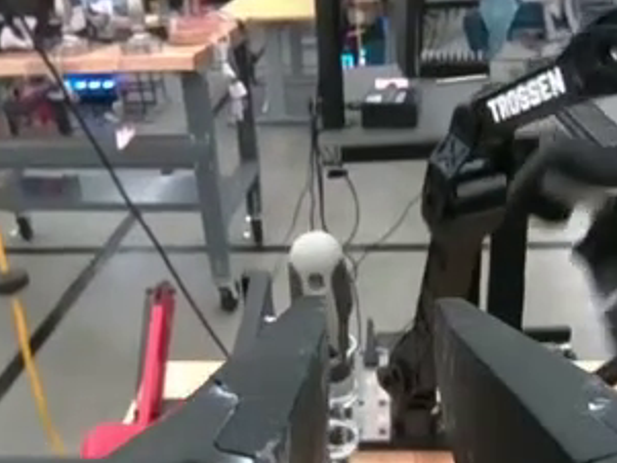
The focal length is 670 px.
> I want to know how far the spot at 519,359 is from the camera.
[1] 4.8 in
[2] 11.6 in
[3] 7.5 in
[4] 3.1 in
4
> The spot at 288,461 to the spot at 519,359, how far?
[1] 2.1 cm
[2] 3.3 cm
2
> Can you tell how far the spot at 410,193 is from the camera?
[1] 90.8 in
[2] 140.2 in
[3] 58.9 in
2
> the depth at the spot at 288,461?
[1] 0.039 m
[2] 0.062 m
2
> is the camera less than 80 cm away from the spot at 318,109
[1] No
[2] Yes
1
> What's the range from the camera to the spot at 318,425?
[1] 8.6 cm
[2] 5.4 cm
1
